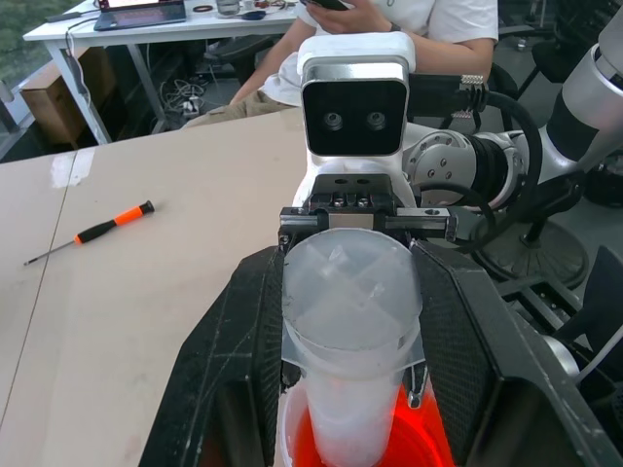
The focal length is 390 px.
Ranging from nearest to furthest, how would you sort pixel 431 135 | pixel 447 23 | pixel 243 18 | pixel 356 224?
pixel 356 224 < pixel 431 135 < pixel 447 23 < pixel 243 18

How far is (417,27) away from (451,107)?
33.86 inches

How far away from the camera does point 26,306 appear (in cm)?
36.0

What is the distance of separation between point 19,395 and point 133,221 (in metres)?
0.206

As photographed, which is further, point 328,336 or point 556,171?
point 556,171

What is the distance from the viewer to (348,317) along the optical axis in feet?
0.320

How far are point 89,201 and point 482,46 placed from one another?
850 millimetres

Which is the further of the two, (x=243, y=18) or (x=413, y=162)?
(x=243, y=18)

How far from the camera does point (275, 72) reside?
3.335ft

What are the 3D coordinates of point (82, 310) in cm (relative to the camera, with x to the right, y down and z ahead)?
(-21.4, 7.1, 35.0)

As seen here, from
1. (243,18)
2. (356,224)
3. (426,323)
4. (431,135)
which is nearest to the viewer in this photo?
(426,323)

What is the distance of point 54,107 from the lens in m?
1.264

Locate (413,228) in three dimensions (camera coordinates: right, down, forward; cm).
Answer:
(3.9, -0.2, 15.2)

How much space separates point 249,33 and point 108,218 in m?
0.943

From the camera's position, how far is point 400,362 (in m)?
0.096

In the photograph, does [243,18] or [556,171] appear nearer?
[556,171]

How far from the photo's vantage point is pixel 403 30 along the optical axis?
0.872 meters

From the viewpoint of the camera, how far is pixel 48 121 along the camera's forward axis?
129.5cm

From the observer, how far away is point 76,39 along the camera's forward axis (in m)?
1.144

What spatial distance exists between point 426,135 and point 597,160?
0.416 ft

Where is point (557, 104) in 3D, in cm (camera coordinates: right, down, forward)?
(18.2, -9.7, 28.4)

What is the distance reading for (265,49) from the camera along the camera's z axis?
108.3 centimetres

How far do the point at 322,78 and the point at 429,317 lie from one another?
0.319 ft
